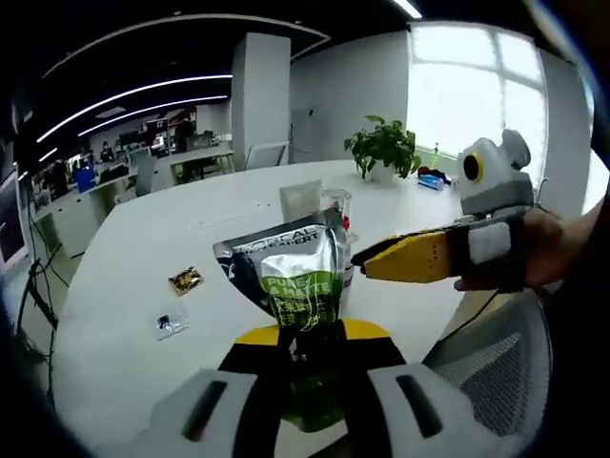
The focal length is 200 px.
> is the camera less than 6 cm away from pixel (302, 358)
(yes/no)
no
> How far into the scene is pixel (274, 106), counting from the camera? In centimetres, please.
About 254 cm.
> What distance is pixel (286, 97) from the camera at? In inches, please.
It's 102 in away.
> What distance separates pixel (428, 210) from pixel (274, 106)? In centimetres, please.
About 273 cm, straight-line.
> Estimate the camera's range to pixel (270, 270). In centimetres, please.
About 10 cm.
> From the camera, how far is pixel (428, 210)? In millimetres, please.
The depth is 676 mm.
